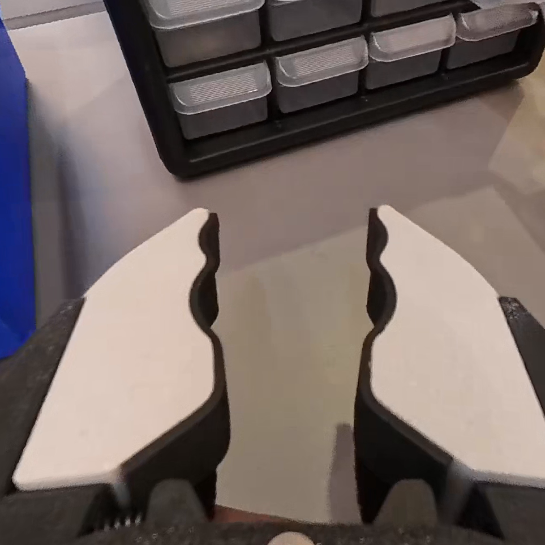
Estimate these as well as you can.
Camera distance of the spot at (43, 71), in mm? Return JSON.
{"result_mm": 375}
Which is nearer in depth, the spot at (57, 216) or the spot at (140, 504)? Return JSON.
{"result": "spot at (140, 504)"}
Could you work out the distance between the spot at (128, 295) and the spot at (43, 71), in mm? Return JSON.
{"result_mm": 364}
